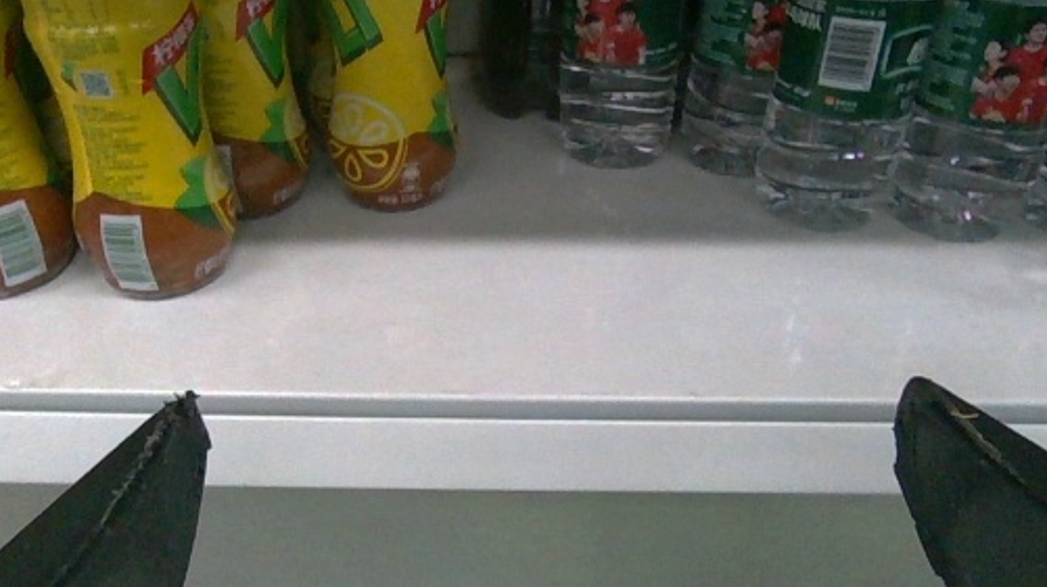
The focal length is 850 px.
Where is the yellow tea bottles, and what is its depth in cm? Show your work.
Position in the image: (120, 38)
Edges: (34, 47), (198, 4)
Apparent size = √((198 - 34)² + (47 - 4)²) = 170 px
Physical size ≈ 6.1 cm
Depth = focal length · physical size / apparent size = 850 · 6.1 / 170 = 30.5 cm
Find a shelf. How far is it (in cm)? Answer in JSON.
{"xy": [473, 299], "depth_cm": 36.9}
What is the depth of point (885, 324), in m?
0.352
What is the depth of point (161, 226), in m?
0.343
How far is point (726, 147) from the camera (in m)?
0.463
